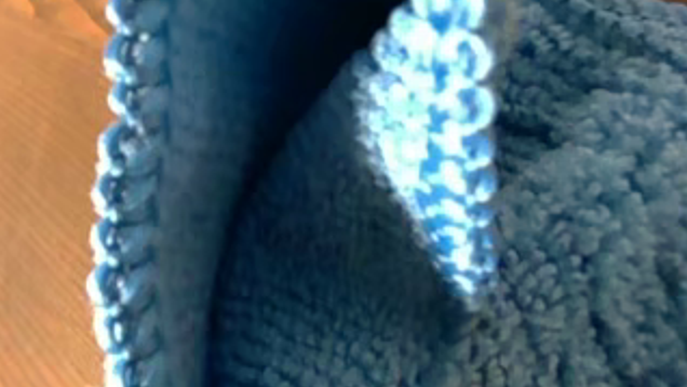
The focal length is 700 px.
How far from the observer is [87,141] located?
0.891 ft

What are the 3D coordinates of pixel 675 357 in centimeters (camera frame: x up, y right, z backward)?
(-2.8, 5.7, -12.8)

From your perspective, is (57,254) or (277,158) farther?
(57,254)

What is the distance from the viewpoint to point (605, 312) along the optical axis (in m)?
0.126

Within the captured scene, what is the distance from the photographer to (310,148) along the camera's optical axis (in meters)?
0.084

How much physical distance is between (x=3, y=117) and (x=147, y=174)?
11.32 inches

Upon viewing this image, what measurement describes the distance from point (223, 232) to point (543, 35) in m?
0.093

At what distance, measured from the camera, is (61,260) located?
0.275 meters

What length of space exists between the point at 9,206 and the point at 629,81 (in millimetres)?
265

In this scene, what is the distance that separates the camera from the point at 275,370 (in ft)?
0.264

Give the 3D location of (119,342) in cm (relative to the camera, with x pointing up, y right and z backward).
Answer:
(-1.4, -2.2, -6.5)

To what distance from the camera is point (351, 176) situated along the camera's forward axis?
0.082m

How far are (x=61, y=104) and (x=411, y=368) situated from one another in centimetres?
24.0

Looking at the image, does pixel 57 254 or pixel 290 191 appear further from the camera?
pixel 57 254

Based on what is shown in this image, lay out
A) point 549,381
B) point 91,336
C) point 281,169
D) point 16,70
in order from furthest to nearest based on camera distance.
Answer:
point 16,70 → point 91,336 → point 549,381 → point 281,169

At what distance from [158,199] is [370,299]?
1.20 inches

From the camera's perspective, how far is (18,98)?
30.8 cm

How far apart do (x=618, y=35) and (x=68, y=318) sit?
221mm

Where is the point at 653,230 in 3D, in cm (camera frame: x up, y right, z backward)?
(-0.6, 5.3, -12.9)

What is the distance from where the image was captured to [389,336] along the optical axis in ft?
0.287

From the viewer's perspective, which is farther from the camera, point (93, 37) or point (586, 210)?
point (93, 37)

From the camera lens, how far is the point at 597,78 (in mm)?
142

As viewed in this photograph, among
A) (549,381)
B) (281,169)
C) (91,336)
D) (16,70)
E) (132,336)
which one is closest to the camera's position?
(132,336)
